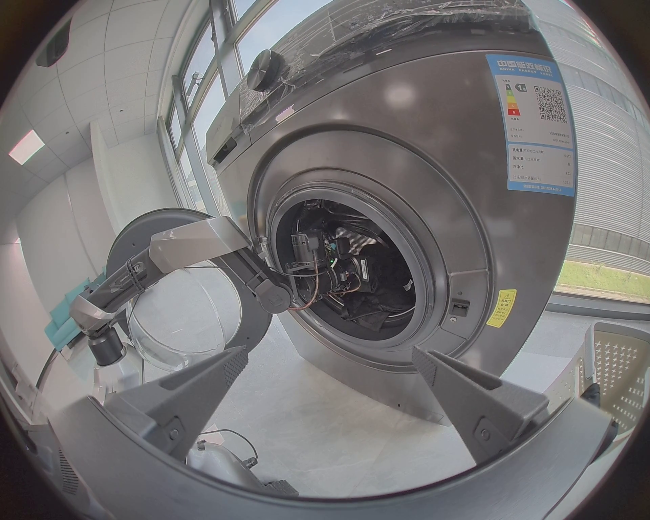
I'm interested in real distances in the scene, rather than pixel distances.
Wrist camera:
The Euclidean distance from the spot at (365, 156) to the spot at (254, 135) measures 18.3 centimetres.
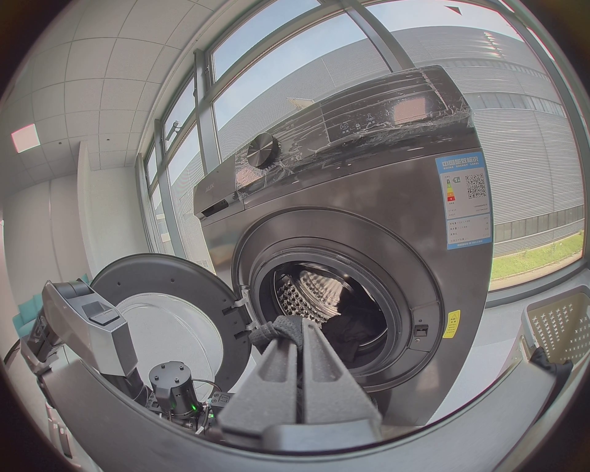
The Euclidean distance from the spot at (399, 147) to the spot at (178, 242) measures 262.6 centimetres.
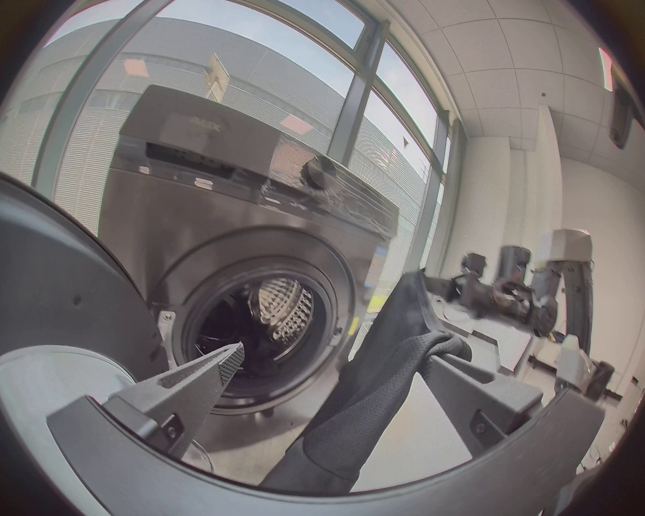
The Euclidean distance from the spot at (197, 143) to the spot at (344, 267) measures 33.7 centimetres.
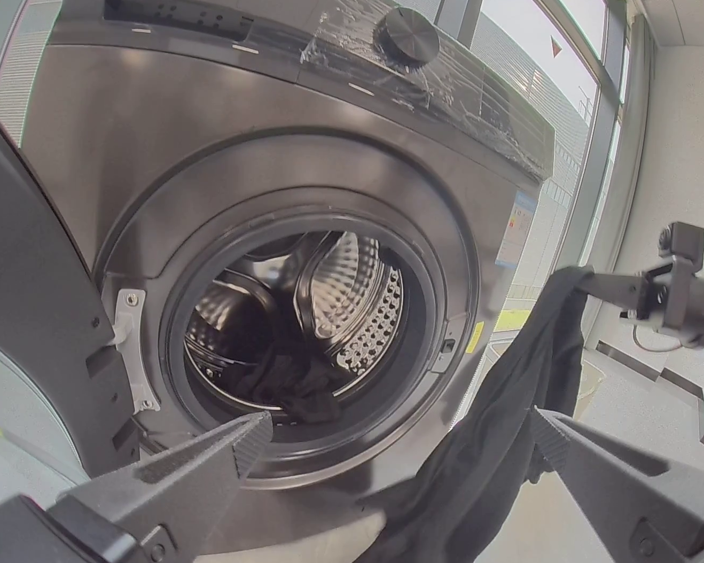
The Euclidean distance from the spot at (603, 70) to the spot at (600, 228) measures 118.7 centimetres.
